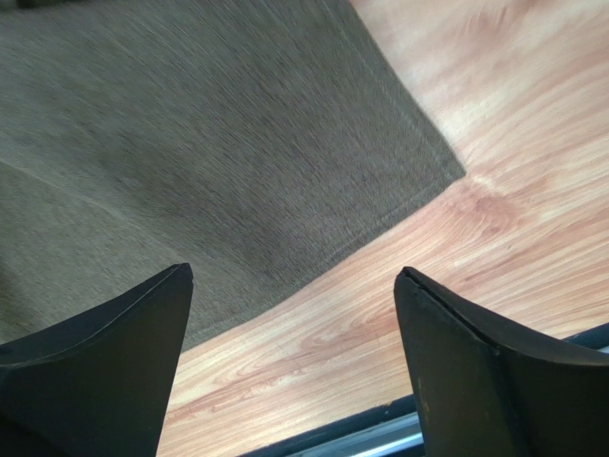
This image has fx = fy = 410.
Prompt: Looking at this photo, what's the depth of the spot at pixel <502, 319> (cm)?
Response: 9.6 centimeters

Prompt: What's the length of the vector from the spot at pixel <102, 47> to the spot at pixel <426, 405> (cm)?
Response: 21.9 centimeters

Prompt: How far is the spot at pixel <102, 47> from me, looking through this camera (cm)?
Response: 20.6 centimeters

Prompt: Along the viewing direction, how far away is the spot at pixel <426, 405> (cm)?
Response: 11.5 centimeters

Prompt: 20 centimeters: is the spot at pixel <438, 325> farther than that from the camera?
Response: no

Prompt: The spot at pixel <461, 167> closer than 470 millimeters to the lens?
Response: yes

